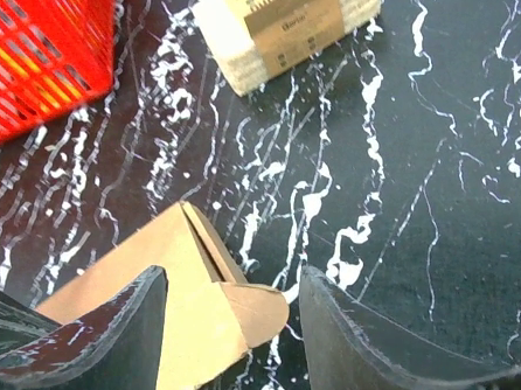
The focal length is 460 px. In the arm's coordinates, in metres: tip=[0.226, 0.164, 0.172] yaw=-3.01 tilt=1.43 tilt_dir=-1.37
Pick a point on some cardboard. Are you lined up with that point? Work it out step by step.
Cardboard: pixel (220, 315)
Spot straight below the gripper: (350, 381)
Gap right in the image ≈ -0.042 m
Gap up in the image ≈ 0.018 m
Image right, in the arm's axes = (cos(yaw), sin(yaw)) = (cos(-3.01), sin(-3.01)) = (-0.991, -0.131)
Image up, in the arm's axes = (-sin(yaw), cos(yaw)) = (0.131, -0.991)
Move = gap right * image right + gap up * image up = -0.042 * (-0.991, -0.131) + 0.018 * (0.131, -0.991) = (0.044, -0.012) m
Target = tip + move = (0.226, 0.164) + (0.044, -0.012) = (0.270, 0.152) m
Distance to move = sqrt(0.044^2 + (-0.012)^2) = 0.046 m
Lined up (within 0.02 m)? 0.046 >= 0.02, so no
